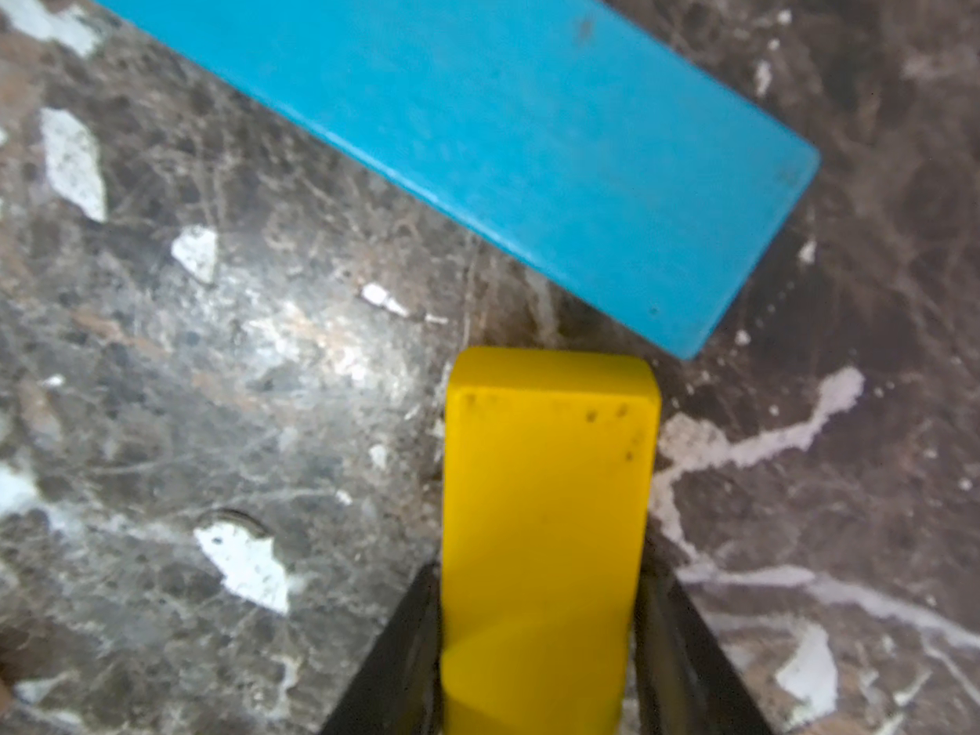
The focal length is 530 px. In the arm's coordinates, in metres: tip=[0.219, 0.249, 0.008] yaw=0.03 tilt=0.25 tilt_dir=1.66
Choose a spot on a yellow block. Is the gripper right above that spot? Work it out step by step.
Yellow block: at (547, 465)
Spot straight below the gripper: (544, 593)
Offset right in the image ≈ 0.001 m
Offset up in the image ≈ 0.032 m
Image right, in the arm's axes = (cos(yaw), sin(yaw)) = (cos(0.03), sin(0.03)) = (1.000, 0.030)
Image up, in the arm's axes = (-sin(yaw), cos(yaw)) = (-0.030, 1.000)
Move = offset right × image right + offset up × image up = 0.001 × (1.000, 0.030) + 0.032 × (-0.030, 1.000) = (0.000, 0.032) m
Target = tip + move = (0.219, 0.249) + (0.000, 0.032) = (0.219, 0.281) m
Length of the move = √(0.000² + 0.032²) = 0.032 m
Lined up (within 0.02 m)? 0.032 ≥ 0.02, so no
